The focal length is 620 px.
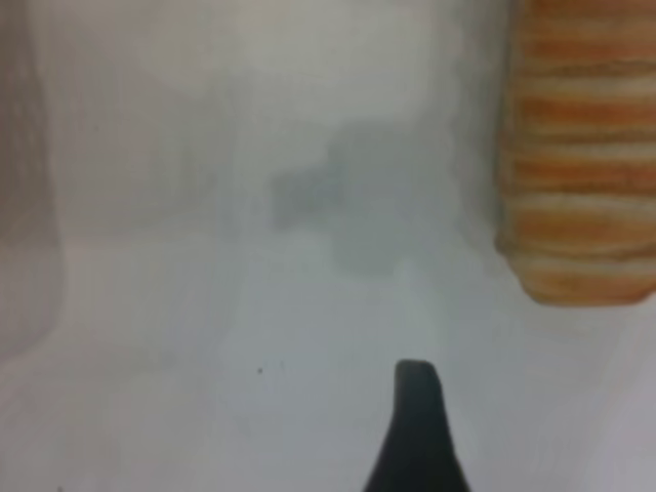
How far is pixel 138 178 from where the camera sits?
22.5cm

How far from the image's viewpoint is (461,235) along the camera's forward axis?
23.5 centimetres

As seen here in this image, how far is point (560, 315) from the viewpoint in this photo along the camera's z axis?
248 millimetres

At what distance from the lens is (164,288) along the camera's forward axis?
0.787ft

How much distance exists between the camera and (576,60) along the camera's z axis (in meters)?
0.18

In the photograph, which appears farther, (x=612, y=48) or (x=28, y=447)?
(x=28, y=447)

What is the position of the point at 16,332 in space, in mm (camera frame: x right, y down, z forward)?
(-119, 32, 245)

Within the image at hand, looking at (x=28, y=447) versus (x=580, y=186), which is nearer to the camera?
(x=580, y=186)

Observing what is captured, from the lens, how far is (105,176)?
0.737ft

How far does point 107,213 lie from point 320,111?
8.6 cm

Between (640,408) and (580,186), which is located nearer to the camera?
(580,186)

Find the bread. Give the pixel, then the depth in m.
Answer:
(578, 154), 0.188 m

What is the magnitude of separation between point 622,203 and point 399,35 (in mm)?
90

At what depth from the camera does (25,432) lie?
0.26 metres

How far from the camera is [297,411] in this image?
26.1cm

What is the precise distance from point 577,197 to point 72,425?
214 millimetres

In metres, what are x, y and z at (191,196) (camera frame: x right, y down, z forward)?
(-0.048, -0.020, 0.228)

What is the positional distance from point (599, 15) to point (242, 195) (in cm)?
12.7
